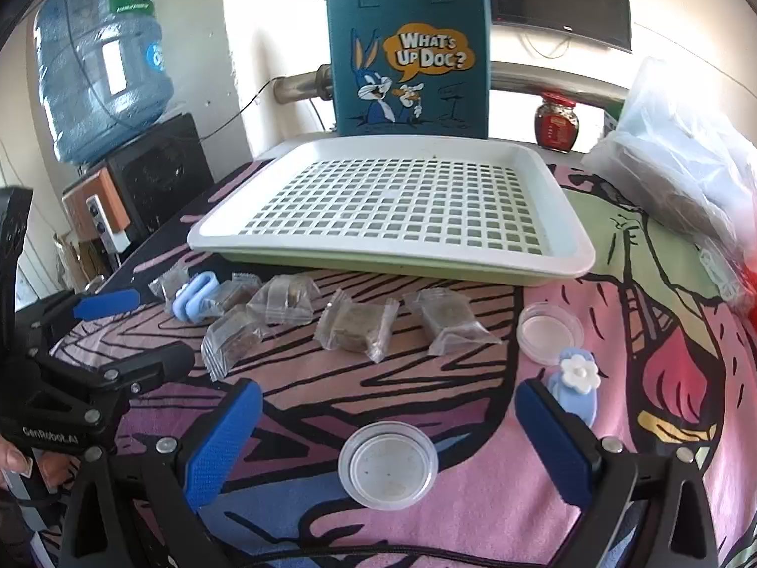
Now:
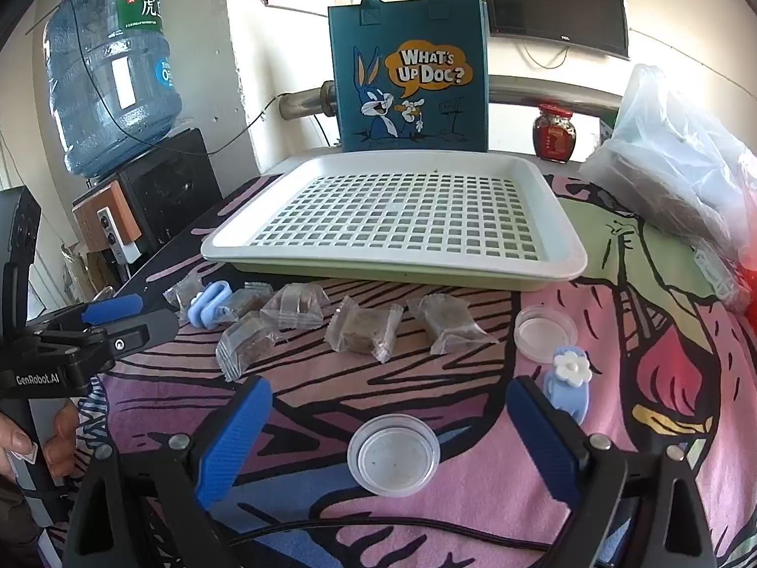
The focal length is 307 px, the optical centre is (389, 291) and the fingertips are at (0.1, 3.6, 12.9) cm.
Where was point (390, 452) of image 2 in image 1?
[383, 460]
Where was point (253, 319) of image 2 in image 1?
[239, 314]
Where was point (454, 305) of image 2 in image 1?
[454, 300]
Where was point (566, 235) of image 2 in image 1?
[572, 228]
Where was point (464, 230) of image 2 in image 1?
[465, 219]
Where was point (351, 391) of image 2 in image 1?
[343, 393]
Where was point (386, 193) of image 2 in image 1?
[382, 179]
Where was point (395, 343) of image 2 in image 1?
[390, 341]
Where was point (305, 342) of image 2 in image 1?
[293, 339]
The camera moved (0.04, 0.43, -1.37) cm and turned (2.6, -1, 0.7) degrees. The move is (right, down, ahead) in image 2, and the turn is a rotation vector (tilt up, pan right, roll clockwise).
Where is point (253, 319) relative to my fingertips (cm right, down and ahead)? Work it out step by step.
In image 1: (239, 314)
Lens distortion: too large to triangulate
Depth ≈ 18.5 cm
Right of the camera ≈ -8.8 cm
Down from the camera ≈ 1.8 cm
Offset = (right, down, depth) − fingertips = (-8.8, 1.8, 18.5) − (0.1, 3.6, 12.9) = (-8.9, -1.8, 5.6) cm
Would the fingertips close on that exact spot? no
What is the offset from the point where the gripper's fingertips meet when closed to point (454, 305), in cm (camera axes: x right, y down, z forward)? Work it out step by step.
In image 1: (454, 300)
Lens distortion: small
With the camera's turn undone = (454, 300) rotated by (-2.6, 1, -0.7) degrees = (460, 313)
Parallax in y = 313 − 305 = 8 px, too small to triangulate
Depth ≈ 18.3 cm
Right of the camera = (x − centre x) × depth ÷ focal length = (454 − 389) × 18.3 ÷ 307 = 3.9 cm
Down from the camera = (y − centre y) × depth ÷ focal length = (305 − 291) × 18.3 ÷ 307 = 0.8 cm
Offset = (right, down, depth) − fingertips = (3.9, 0.8, 18.3) − (0.1, 3.6, 12.9) = (3.8, -2.8, 5.4) cm
Would the fingertips close on that exact spot? no
